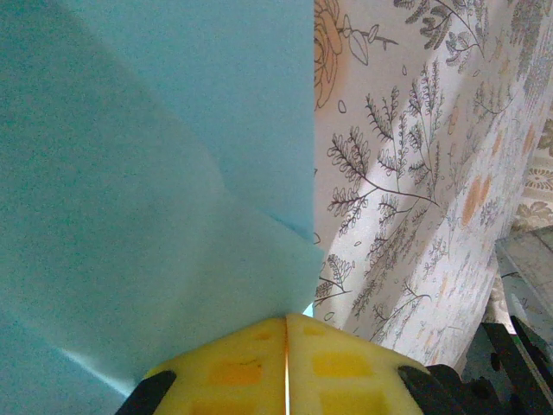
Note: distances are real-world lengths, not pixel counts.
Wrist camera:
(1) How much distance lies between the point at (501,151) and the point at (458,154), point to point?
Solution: 13.5 cm
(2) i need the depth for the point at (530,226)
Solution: 56.9 cm
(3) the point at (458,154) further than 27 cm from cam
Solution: no
